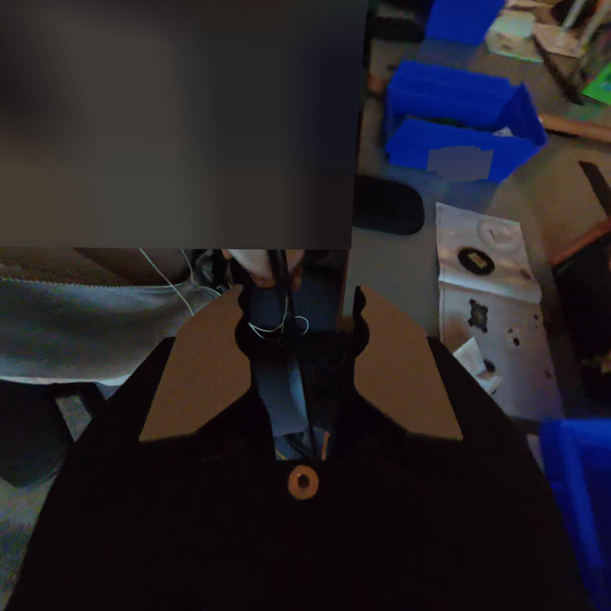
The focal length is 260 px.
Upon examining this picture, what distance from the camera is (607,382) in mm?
352

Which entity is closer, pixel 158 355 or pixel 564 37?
pixel 158 355

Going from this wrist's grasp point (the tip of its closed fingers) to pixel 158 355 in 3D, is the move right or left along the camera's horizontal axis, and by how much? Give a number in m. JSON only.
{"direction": "left", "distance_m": 0.046}

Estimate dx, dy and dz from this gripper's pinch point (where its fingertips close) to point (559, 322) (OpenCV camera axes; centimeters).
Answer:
(42.2, 3.8, 28.2)

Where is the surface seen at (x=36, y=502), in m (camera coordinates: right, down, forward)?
(-0.805, 0.589, 0.767)

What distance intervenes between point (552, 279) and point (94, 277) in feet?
2.181

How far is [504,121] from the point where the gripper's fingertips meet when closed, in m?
0.784

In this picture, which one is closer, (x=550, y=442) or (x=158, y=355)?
(x=158, y=355)

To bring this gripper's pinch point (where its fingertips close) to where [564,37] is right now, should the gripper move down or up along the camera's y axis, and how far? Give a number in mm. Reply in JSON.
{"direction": "up", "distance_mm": 977}

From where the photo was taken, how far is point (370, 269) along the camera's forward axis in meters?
0.438

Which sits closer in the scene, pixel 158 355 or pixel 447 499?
pixel 447 499

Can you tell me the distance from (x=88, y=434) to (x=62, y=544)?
0.022 m

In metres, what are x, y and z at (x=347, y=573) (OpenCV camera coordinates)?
(0.006, 0.041, 0.039)

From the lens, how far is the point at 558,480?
0.916ft

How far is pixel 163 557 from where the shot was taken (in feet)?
0.133

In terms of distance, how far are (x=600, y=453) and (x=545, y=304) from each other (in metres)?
0.224

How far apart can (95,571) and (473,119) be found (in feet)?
2.977

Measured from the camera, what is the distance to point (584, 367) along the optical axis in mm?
383

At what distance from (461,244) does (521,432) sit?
0.318m

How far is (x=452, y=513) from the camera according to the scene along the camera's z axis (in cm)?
4.5

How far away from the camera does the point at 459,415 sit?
0.216 feet

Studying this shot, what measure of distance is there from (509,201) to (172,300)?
68.6 centimetres

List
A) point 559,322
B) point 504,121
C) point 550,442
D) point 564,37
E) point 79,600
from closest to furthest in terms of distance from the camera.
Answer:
1. point 79,600
2. point 550,442
3. point 559,322
4. point 504,121
5. point 564,37

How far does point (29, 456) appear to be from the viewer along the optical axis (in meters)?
0.354

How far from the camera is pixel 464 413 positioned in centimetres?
6.6

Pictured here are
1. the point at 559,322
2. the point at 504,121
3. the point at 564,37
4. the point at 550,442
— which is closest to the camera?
the point at 550,442

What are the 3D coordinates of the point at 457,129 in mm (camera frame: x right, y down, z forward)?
(283, -328, 478)
